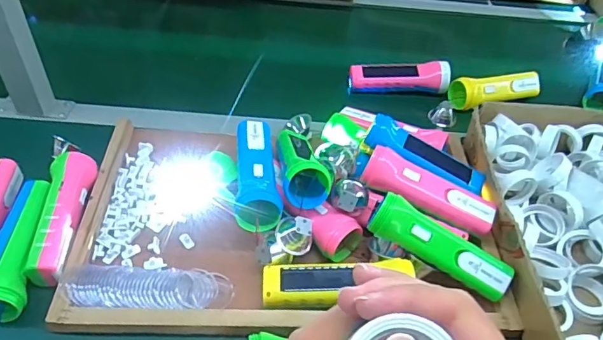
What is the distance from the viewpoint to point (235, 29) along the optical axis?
1070mm

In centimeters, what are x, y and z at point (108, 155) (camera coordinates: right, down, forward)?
(-24.8, -1.8, 61.2)

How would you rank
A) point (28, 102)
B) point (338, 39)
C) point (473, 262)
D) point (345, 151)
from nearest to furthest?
point (473, 262) → point (345, 151) → point (28, 102) → point (338, 39)

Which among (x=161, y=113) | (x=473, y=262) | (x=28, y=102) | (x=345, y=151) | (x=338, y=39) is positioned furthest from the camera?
(x=338, y=39)

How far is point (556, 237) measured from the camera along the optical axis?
575 millimetres

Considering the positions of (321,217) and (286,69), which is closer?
(321,217)

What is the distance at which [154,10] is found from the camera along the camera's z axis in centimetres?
104.5

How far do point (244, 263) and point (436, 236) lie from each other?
210 millimetres

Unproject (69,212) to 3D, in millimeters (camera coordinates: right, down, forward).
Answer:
(-256, 47, 526)

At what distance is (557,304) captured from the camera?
517mm

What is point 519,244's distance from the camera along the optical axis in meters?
0.499

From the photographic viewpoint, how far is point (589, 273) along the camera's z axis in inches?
21.36

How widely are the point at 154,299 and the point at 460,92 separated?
565 millimetres

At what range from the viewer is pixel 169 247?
1.769 feet

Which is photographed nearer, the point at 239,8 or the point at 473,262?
the point at 473,262

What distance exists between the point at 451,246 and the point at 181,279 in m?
0.288

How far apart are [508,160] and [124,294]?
0.506 metres

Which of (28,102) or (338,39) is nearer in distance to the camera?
(28,102)

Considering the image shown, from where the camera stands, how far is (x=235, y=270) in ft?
1.729

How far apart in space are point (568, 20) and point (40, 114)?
3.431 feet

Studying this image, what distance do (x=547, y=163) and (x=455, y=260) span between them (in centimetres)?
23.4

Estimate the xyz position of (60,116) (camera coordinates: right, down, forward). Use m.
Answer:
(-0.345, -0.076, 0.685)

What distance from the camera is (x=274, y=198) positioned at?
0.513 meters
